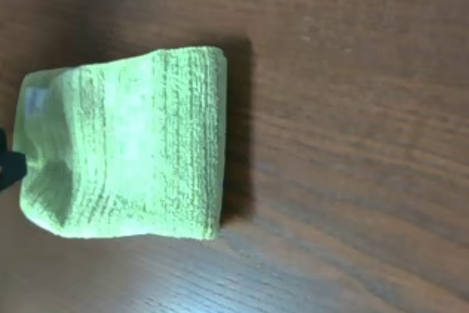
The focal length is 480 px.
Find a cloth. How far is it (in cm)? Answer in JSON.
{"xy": [120, 119], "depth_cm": 30.1}
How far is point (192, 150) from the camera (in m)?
0.277
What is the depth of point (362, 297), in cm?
26.7
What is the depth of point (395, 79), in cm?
27.1
